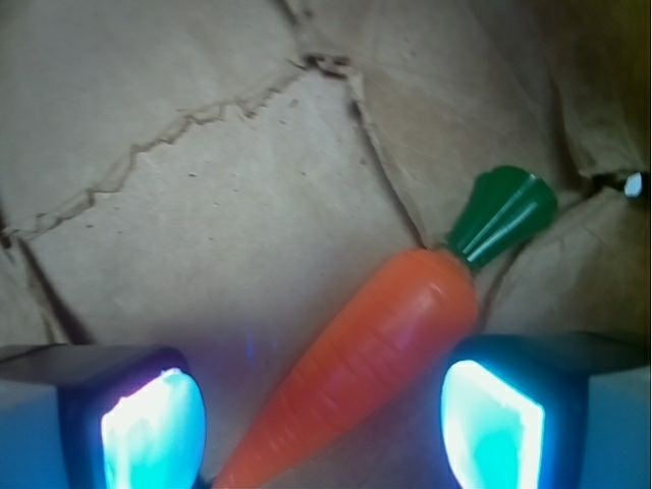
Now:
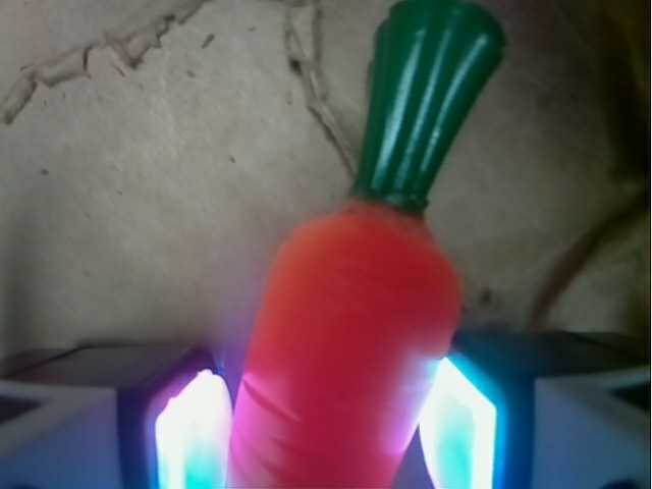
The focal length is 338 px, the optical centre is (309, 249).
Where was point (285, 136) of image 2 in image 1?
[336, 161]
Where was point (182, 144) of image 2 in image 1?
[275, 163]
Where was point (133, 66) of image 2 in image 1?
[249, 116]
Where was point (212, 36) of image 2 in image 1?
[296, 100]
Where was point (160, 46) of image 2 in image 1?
[265, 105]
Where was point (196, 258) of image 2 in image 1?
[277, 232]
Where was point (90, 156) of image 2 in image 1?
[220, 167]
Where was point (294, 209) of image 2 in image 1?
[339, 205]
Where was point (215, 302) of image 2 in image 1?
[287, 260]
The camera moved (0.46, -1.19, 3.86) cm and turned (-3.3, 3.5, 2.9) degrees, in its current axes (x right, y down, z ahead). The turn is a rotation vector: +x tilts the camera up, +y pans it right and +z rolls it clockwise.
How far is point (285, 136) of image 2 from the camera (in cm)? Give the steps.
In image 1: (336, 161)
Lens distortion: small
With the camera's turn undone = (336, 161) rotated by (3.3, -3.5, -2.9) degrees = (311, 139)
Shift in x = 311 - 285 = 26 px
Pixels from centre = 311 - 309 = 2 px
Depth = (focal length * move right - pixels from centre * move ahead) / shift = (338 * 0.46 - 2 * 3.86) / 26 = (155.48 - 7.72) / 26 = 147.76 / 26 = 5.7 cm
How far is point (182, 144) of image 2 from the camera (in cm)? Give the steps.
In image 1: (275, 163)
Lens distortion: small
With the camera's turn undone = (275, 163) rotated by (3.3, -3.5, -2.9) degrees = (248, 144)
Shift in x = 248 - 182 = 66 px
Pixels from centre = 248 - 309 = -61 px
Depth = (focal length * move right - pixels from centre * move ahead) / shift = (338 * 0.46 - (-61) * 3.86) / 66 = (155.48 - (-235.46)) / 66 = 390.94 / 66 = 5.9 cm
